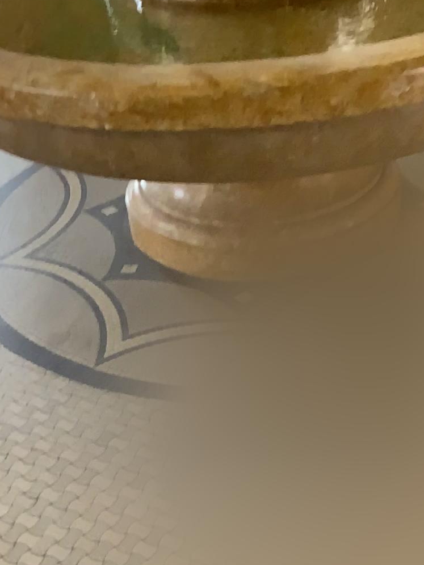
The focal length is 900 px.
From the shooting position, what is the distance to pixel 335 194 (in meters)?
2.65

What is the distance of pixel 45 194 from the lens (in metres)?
3.23

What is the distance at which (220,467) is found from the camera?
2.02 m

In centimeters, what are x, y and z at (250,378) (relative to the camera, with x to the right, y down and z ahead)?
(10, 24, 227)

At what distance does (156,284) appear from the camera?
269cm

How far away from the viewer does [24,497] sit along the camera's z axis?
78.4 inches

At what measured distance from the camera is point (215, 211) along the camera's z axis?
8.67 feet

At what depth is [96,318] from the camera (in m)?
2.56

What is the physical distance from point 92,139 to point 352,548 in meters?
1.01

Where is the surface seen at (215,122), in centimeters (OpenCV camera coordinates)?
(1, -32, 181)

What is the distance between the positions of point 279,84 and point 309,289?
3.08 ft

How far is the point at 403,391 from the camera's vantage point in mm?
2169

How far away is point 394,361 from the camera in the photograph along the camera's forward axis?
7.42 feet

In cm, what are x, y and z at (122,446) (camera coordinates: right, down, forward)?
(-21, 38, 211)
